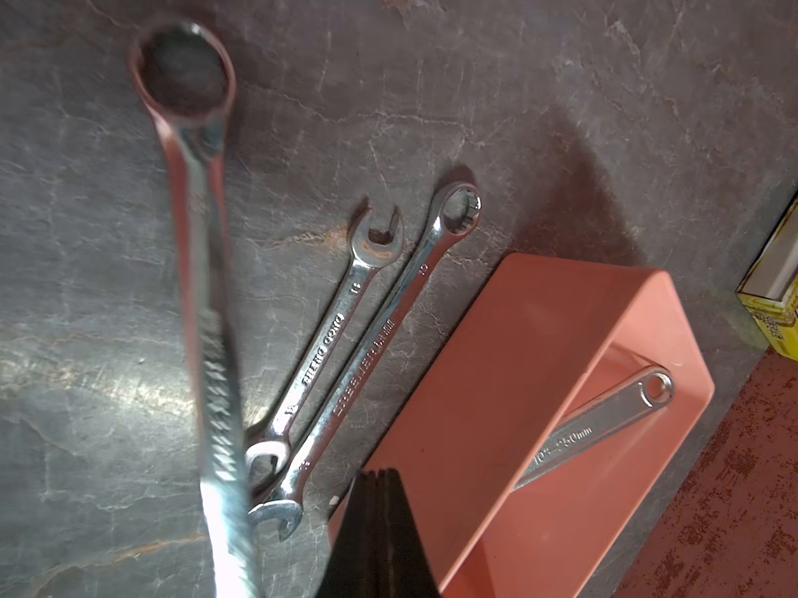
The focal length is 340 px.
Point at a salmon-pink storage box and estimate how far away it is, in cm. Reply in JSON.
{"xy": [564, 325], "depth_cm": 16.4}
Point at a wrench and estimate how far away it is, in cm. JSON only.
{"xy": [268, 437], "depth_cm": 18.1}
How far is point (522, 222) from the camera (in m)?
0.22
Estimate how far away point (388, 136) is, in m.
0.16
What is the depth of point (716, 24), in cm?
24.3
